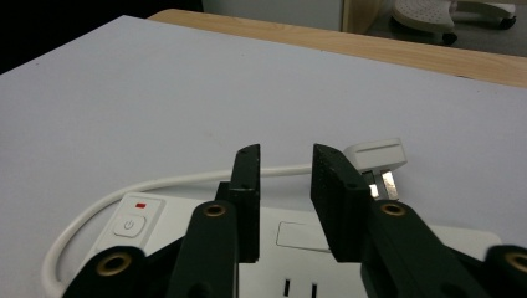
Question: If the arm must stay on the far side of the plug from the white power strip, which side of the plug should it be on, right or left?
Answer: Right

Question: Which one, the white power strip or the power button at 131,222, is not the leftmost of the two?
Answer: The white power strip

Question: If y grows downward from the top of the photo, does the power button at 131,222 have a bigger y than the white power strip?
Answer: No

Question: Say the power button at 131,222 is blown leftward. Does it drift toward the middle or the edge of the image?
Answer: The edge

